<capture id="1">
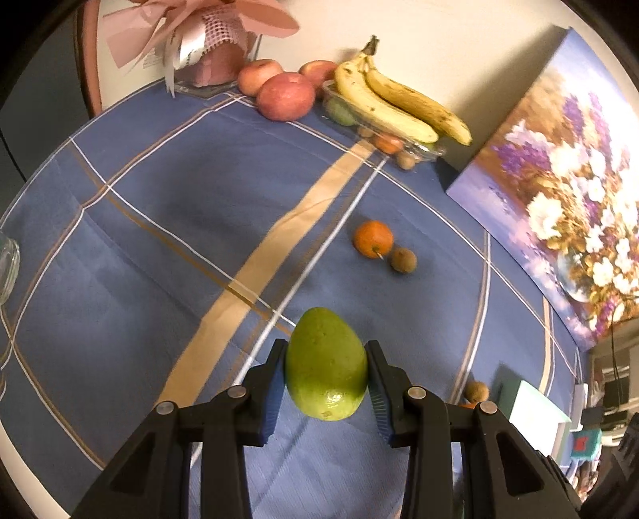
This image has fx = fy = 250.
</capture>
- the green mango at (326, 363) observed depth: 89 mm.
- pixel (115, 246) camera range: 159 mm.
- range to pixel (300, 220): 221 mm.
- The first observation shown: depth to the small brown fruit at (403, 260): 223 mm.
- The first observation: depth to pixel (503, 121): 207 mm.
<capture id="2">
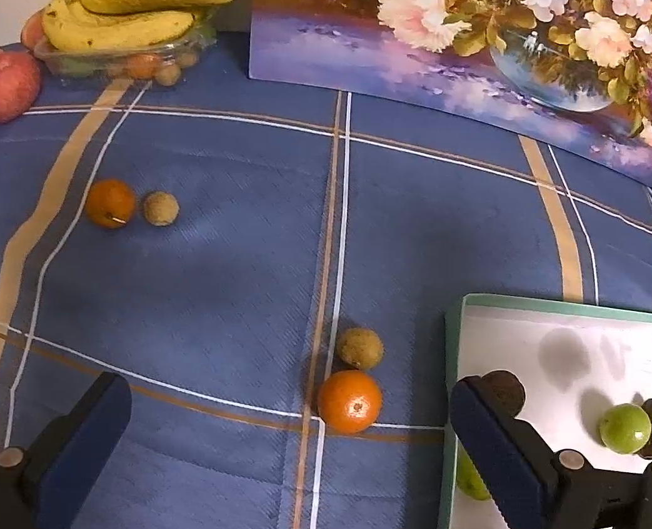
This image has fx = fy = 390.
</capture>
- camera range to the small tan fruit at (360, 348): 215 mm.
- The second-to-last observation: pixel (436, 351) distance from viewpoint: 215 mm.
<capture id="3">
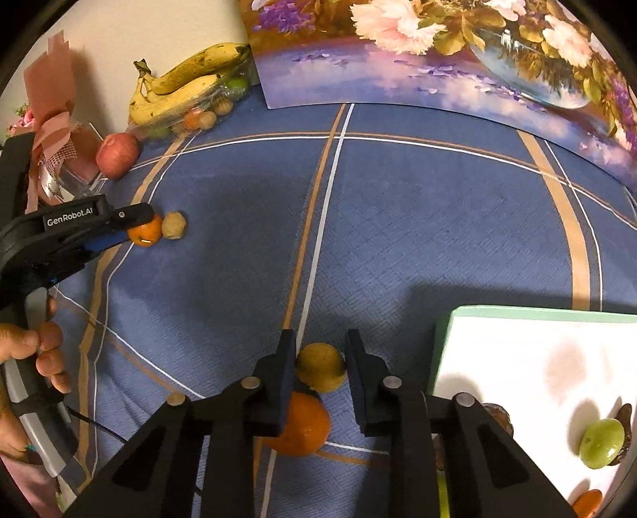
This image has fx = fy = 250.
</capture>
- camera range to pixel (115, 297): 179 mm.
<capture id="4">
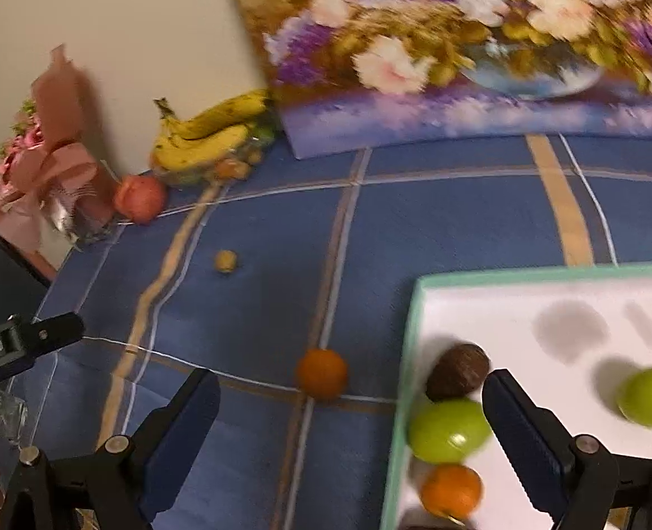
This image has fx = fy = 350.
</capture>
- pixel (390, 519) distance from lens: 152 mm.
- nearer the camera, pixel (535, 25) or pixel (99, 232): Pixel (535, 25).
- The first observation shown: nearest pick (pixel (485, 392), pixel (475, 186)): Pixel (485, 392).
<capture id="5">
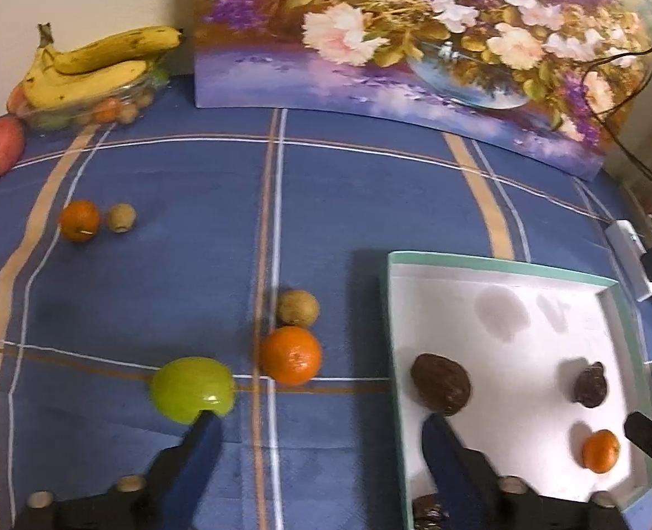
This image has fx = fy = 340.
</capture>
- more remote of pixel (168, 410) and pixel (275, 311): Pixel (275, 311).
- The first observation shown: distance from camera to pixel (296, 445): 152 mm.
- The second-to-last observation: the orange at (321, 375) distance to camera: 222 mm.
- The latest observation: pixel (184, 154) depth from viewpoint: 294 mm.
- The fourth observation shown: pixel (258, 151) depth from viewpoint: 466 mm.
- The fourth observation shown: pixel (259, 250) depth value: 356 mm.
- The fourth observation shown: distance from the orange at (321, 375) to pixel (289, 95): 327 mm.
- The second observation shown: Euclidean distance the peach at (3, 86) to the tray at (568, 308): 537 mm.
